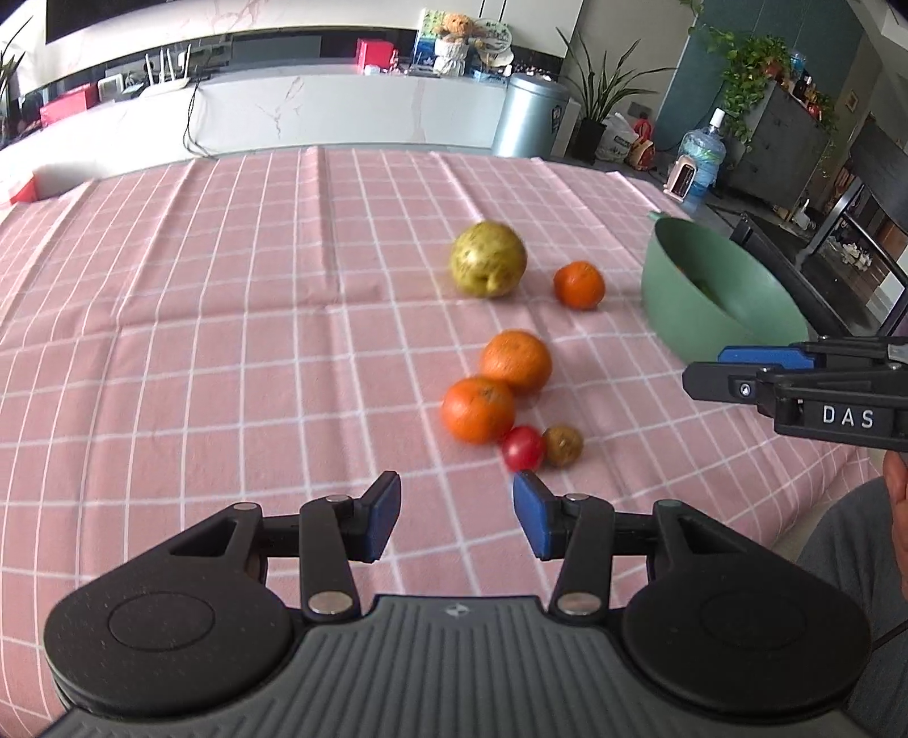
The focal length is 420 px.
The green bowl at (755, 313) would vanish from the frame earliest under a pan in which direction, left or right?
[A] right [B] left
B

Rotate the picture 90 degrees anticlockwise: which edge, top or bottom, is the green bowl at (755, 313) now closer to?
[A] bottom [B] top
B

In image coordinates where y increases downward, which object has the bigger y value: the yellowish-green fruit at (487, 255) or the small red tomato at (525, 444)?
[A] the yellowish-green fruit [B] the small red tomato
B

